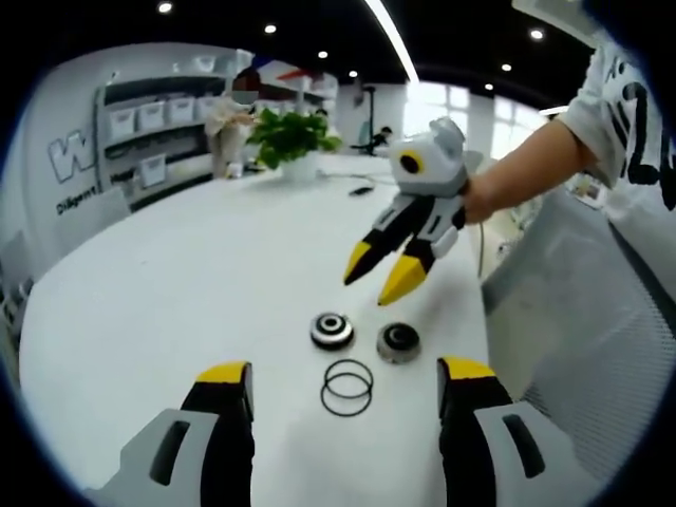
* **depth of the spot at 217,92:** 72 inches
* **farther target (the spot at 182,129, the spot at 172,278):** the spot at 182,129
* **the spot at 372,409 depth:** 6 inches
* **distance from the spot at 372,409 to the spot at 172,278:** 14 inches
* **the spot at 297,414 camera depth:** 6 inches
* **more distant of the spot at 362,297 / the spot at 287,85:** the spot at 287,85
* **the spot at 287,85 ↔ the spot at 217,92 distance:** 51 inches
